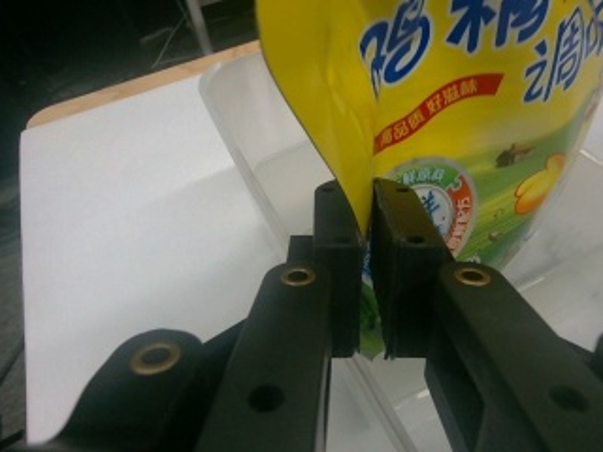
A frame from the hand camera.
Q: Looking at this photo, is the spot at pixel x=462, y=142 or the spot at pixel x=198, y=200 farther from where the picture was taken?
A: The spot at pixel x=198, y=200
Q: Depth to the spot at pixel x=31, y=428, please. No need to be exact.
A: 18 centimeters
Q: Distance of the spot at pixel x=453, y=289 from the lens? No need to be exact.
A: 7 centimeters
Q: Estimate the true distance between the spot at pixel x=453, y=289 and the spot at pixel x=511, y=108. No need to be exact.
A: 8 centimeters
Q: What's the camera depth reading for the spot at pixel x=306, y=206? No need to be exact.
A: 22 centimeters
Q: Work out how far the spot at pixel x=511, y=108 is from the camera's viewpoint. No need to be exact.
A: 12 centimeters
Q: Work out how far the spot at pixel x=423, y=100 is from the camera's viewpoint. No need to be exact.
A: 10 centimeters
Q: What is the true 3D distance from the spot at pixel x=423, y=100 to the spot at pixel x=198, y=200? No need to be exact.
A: 19 centimeters
